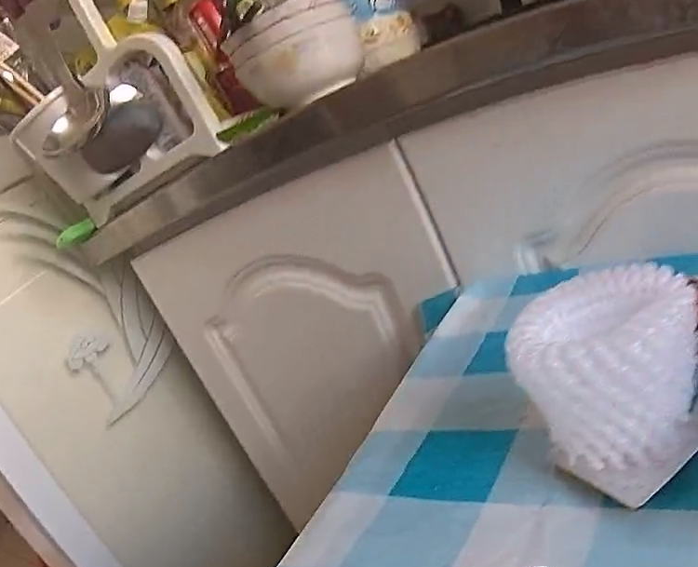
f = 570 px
<question>Depth of pixel x=564, y=106 from the viewer?
(A) 204 mm
(B) 104 mm
(C) 402 mm
(D) 792 mm</question>
<answer>C</answer>
<question>Estimate the camera's range to pixel x=334, y=411.
(A) 665 mm
(B) 1178 mm
(C) 212 mm
(D) 375 mm</question>
<answer>A</answer>
<question>What's the depth to pixel x=435, y=476?
(A) 1902 mm
(B) 535 mm
(C) 1009 mm
(D) 284 mm</question>
<answer>D</answer>
<question>Need the closer of pixel x=634, y=486 and pixel x=2, y=451 to the camera.
(A) pixel x=634, y=486
(B) pixel x=2, y=451</question>
<answer>A</answer>
<question>How far apart are pixel x=2, y=451 and pixel x=13, y=5 in real space, point to point?
(A) 531 mm
(B) 755 mm
(C) 1531 mm
(D) 1076 mm</question>
<answer>A</answer>
<question>Tell me if pixel x=13, y=5 is beyond 400 mm from the camera.
(A) No
(B) Yes</question>
<answer>B</answer>
